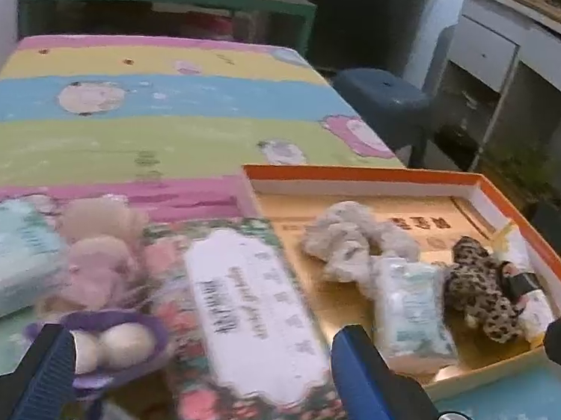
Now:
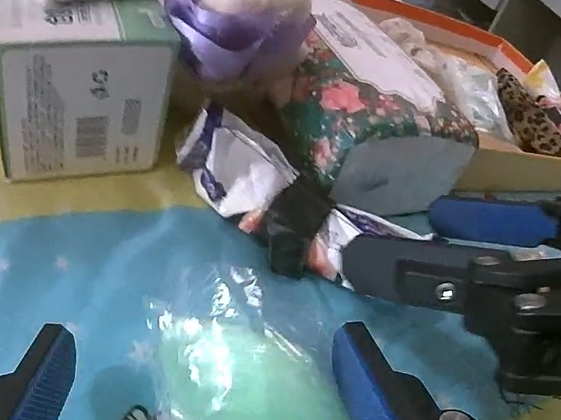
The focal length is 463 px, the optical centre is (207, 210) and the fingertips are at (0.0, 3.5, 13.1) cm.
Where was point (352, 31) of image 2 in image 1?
[239, 301]
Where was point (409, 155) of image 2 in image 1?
out of view
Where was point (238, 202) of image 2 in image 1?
out of view
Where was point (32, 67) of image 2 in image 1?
out of view
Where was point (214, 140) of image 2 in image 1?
out of view
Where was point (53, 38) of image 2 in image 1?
out of view
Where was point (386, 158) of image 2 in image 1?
out of view
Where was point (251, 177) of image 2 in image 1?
out of view
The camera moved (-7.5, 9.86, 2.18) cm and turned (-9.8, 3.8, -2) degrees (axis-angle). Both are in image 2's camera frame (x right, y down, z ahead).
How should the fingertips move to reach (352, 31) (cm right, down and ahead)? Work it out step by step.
In image 1: (239, 301)
Lens distortion: too large to triangulate
Depth ≈ 21.7 cm
Right of the camera ≈ 7.5 cm
Down from the camera ≈ -9.2 cm
From the fingertips = (right, down, depth) − fingertips = (7.5, -9.2, 21.7) − (0.0, 3.5, 13.1) = (7.5, -12.7, 8.6) cm
Between the fingers? no
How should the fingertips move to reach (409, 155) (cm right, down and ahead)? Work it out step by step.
In image 1: out of view, so can't triangulate
Depth ≈ 18.5 cm
Right of the camera ≈ 8.7 cm
Down from the camera ≈ -2.4 cm
From the fingertips = (right, down, depth) − fingertips = (8.7, -2.4, 18.5) − (0.0, 3.5, 13.1) = (8.7, -5.9, 5.4) cm
Between the fingers? no
